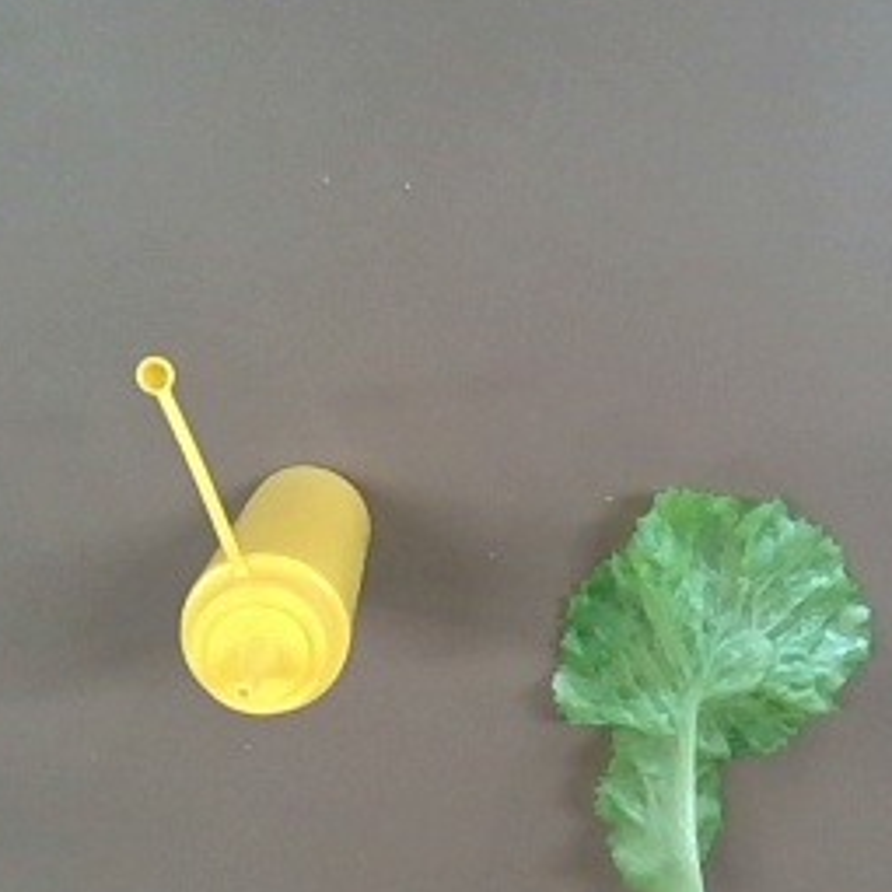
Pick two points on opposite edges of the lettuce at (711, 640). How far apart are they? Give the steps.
Actual size ≈ 14.1 cm
Opposite edges: (606, 824), (788, 508)
Apparent size = √((788 − 606)² + (824 − 508)²) = 365 px
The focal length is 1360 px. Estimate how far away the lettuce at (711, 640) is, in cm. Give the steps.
Depth = focal length × actual size ÷ apparent size = 1360 × 14.1 ÷ 365 = 52.5 cm
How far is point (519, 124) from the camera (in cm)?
47.5
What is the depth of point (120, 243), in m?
0.48
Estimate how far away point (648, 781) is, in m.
0.53
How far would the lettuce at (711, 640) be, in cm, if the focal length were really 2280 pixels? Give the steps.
Depth = focal length × actual size ÷ apparent size = 2280 × 14.1 ÷ 365 = 88.1 cm
